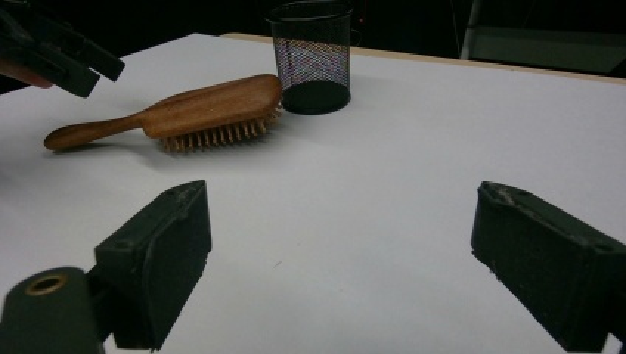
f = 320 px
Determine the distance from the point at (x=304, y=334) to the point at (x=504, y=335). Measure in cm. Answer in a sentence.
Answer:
Measured point to point, the point at (x=304, y=334) and the point at (x=504, y=335) are 9.6 cm apart.
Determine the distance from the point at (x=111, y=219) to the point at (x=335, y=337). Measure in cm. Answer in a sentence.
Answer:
Measured point to point, the point at (x=111, y=219) and the point at (x=335, y=337) are 18.6 cm apart.
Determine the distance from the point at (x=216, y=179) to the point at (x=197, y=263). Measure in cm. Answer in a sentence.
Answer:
Measured point to point, the point at (x=216, y=179) and the point at (x=197, y=263) are 19.3 cm apart.
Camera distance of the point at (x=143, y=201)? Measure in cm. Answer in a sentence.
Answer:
From the lens, the point at (x=143, y=201) is about 25.1 cm away.
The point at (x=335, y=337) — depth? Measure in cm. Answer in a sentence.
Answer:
Seen from the camera, the point at (x=335, y=337) lies at a depth of 15.9 cm.
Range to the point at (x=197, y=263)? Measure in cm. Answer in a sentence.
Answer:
The camera is separated from the point at (x=197, y=263) by 8.3 cm.
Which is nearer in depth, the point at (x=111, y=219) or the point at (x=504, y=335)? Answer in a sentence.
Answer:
The nearer to the camera, of the point at (x=111, y=219) and the point at (x=504, y=335), is the point at (x=504, y=335).
